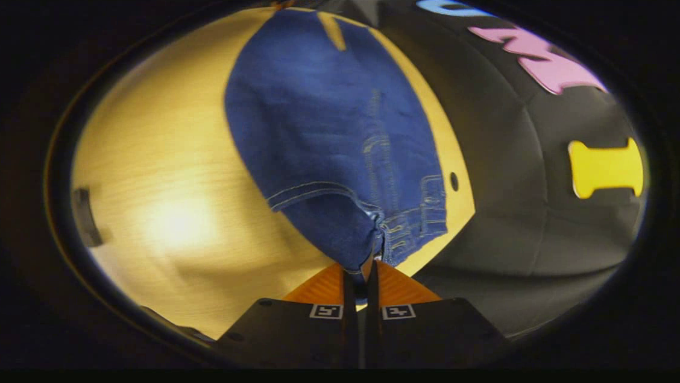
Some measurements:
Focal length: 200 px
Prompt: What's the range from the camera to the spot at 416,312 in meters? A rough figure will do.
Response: 0.07

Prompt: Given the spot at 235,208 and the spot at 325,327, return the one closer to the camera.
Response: spot at 325,327

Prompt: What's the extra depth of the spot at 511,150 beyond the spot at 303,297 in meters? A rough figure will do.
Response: 0.21

